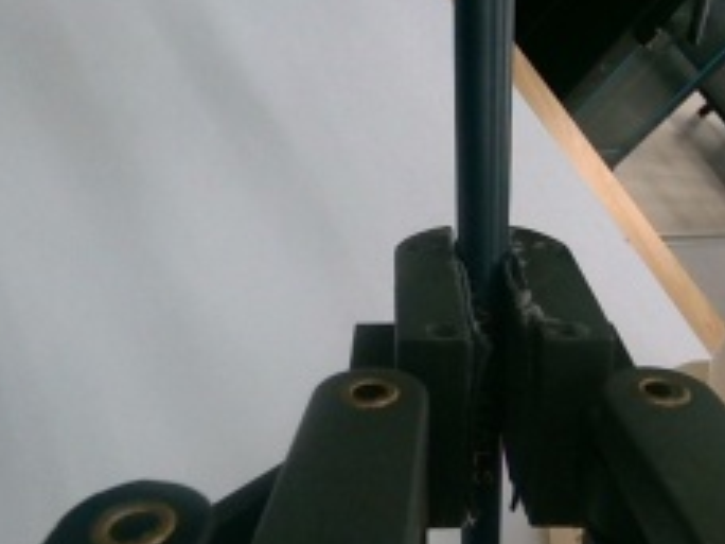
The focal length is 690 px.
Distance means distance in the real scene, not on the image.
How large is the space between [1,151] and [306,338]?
3.83 inches

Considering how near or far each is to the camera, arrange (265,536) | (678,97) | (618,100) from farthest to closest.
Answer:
(678,97) > (618,100) > (265,536)

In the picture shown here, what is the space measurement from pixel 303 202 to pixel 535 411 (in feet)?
0.605

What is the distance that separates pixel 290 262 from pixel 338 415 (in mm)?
163

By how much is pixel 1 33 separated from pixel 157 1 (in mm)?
70

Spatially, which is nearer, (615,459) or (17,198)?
(615,459)

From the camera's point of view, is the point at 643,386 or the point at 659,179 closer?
the point at 643,386

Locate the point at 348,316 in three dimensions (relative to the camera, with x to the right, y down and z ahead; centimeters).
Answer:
(-0.4, 1.5, 23.0)

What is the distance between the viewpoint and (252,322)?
20.8 centimetres

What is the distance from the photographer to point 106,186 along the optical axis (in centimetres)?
21.2

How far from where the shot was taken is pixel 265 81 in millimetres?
290

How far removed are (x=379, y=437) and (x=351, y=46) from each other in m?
0.310

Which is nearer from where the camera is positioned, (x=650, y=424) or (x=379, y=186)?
(x=650, y=424)

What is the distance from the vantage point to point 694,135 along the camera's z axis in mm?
3343

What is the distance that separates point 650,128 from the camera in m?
2.004

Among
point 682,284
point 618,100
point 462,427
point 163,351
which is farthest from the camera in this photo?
point 618,100

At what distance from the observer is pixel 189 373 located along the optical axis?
7.31 inches

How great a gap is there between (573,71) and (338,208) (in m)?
1.350

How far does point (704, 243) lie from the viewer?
8.005ft

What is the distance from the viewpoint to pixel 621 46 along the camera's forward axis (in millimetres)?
1424

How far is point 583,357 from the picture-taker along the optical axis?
78 millimetres

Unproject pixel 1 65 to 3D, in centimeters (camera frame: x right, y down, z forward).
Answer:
(-10.6, -6.1, 22.0)

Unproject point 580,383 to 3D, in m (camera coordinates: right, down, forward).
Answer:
(0.026, 0.013, 0.079)
